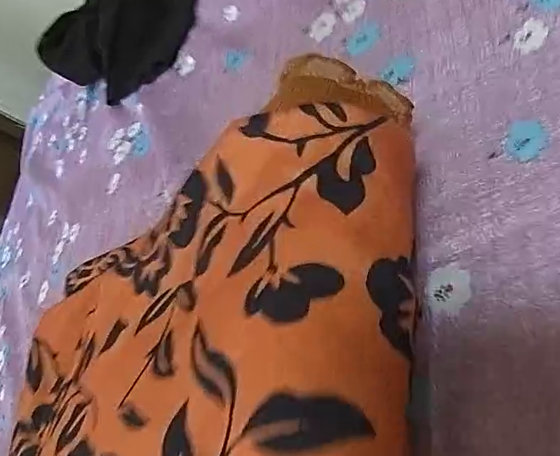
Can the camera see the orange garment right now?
Yes
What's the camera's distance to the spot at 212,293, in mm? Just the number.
161
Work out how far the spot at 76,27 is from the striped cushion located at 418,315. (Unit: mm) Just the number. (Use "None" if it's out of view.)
None
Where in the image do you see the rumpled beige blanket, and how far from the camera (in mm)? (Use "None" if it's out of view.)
None
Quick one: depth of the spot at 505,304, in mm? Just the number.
154
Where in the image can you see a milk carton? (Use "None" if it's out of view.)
None
